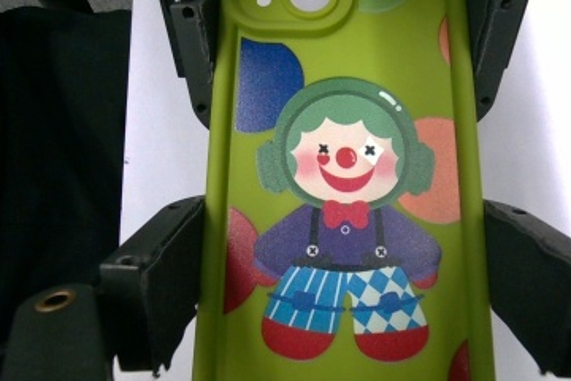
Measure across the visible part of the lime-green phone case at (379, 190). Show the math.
Real size ≈ 6.5 cm
Edges: (206, 190), (479, 190)
Apparent size = 479 - 206 = 273 px
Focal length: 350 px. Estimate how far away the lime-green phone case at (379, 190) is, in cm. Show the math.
Distance from the camera = focal length * real size / apparent size = 350 * 6.5 / 273 = 8.3 cm
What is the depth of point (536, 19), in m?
0.208
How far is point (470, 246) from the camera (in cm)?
8.0
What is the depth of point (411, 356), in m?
0.075
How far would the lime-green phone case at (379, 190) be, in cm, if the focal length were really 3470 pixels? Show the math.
Distance from the camera = focal length * real size / apparent size = 3470 * 6.5 / 273 = 82.6 cm
